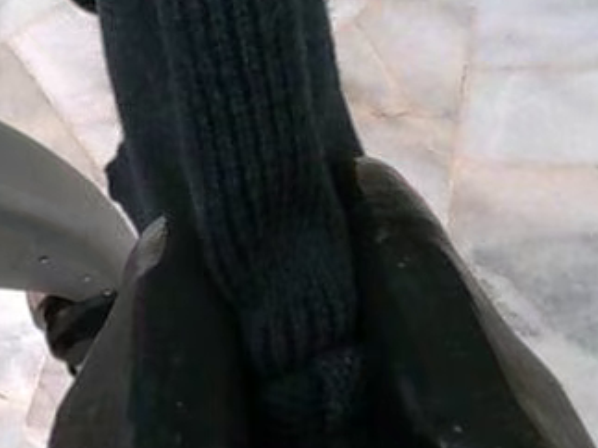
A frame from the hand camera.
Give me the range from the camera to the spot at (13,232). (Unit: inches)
14.5 in.

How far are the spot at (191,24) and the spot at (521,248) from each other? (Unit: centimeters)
87.8 cm.

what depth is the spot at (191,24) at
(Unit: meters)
0.063 m.

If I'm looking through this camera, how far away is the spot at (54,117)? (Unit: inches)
40.3 in.

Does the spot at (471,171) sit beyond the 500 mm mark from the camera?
Yes.

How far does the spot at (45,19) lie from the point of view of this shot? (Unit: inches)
43.5 in.

